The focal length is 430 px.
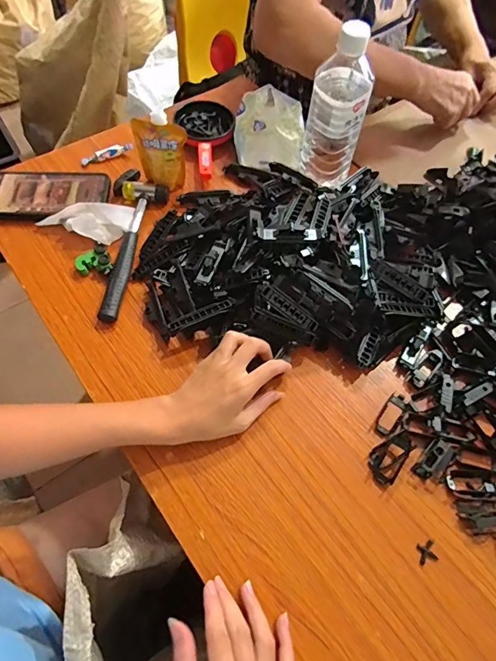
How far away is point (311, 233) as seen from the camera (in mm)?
487

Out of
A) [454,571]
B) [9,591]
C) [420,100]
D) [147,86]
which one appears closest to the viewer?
[454,571]

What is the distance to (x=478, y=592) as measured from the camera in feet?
1.262

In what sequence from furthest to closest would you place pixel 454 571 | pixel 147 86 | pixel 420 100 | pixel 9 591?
pixel 147 86 > pixel 420 100 > pixel 9 591 > pixel 454 571

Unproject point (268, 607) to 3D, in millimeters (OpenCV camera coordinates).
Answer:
(18, 236, 363)

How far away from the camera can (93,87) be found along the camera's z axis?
1.158 metres

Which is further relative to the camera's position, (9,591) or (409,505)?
(9,591)

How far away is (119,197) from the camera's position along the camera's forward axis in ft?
1.987

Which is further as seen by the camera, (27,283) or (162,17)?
(162,17)

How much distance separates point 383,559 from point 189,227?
0.418m

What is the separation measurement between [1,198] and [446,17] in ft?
2.797

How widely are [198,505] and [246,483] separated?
0.050 m

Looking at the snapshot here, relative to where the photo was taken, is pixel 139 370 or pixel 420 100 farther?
pixel 420 100

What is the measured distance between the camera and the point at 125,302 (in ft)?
1.685

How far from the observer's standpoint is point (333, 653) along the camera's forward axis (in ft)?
1.162

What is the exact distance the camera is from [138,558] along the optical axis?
424 millimetres

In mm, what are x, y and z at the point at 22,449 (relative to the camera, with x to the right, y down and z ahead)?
(-186, 98, 350)

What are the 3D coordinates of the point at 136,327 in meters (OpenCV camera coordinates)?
(-0.131, -0.003, 0.499)

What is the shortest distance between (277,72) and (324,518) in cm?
76.2

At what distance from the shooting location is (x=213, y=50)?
106.7 cm

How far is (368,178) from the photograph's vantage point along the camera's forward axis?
62.5 cm

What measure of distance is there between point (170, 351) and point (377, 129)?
0.513 m

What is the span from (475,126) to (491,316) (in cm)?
41.5
